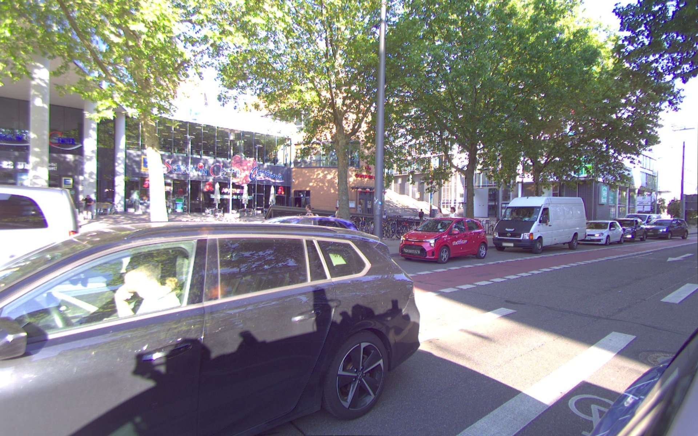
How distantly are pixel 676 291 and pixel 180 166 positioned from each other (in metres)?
39.9

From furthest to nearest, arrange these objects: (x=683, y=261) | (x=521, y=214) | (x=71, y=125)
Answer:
(x=71, y=125)
(x=521, y=214)
(x=683, y=261)

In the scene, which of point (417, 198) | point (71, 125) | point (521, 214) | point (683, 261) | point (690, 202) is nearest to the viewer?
point (683, 261)

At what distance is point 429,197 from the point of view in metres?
76.5

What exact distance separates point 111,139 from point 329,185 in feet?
79.5

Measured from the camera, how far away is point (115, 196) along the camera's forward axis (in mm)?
33990

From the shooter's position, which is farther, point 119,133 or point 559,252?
point 119,133

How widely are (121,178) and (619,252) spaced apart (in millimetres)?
38236

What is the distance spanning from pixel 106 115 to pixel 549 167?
124 feet

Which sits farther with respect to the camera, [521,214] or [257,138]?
[257,138]

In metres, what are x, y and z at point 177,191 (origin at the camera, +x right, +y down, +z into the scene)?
(-17.69, -2.32, 38.36)

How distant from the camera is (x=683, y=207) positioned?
54.4 metres

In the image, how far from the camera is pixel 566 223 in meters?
17.0

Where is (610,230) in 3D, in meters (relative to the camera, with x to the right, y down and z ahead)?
(15.56, 0.95, 21.07)

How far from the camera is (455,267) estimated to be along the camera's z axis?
10.3m

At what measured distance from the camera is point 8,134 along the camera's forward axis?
92.3ft

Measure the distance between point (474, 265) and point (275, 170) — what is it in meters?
37.1

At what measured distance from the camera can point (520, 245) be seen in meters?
15.5

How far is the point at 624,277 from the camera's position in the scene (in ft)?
29.5

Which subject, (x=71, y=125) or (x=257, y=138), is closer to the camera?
(x=71, y=125)

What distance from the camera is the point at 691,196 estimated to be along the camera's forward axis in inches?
2039

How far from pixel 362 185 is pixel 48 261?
140 ft

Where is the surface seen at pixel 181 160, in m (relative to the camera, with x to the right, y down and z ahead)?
(-17.37, -5.52, 38.44)
